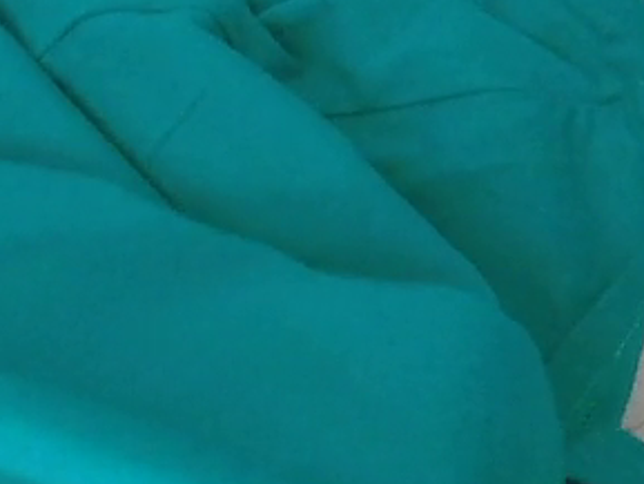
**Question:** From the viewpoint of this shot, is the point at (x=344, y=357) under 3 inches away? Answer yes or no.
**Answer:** No.

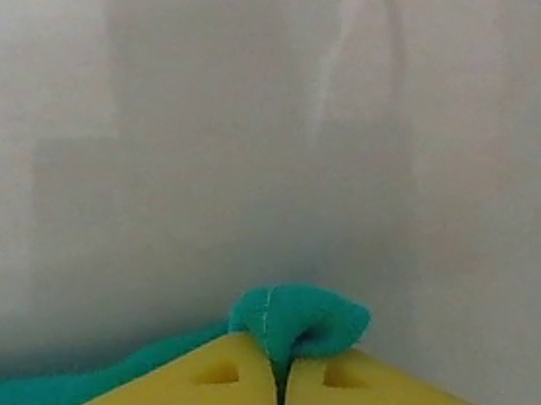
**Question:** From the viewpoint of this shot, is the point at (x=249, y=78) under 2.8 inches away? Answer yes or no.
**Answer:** No.

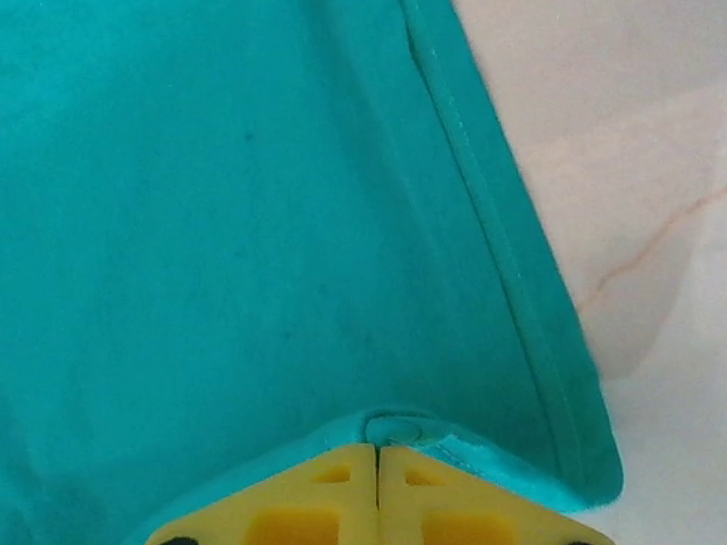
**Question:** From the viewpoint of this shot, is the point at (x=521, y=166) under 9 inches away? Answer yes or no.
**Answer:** Yes.

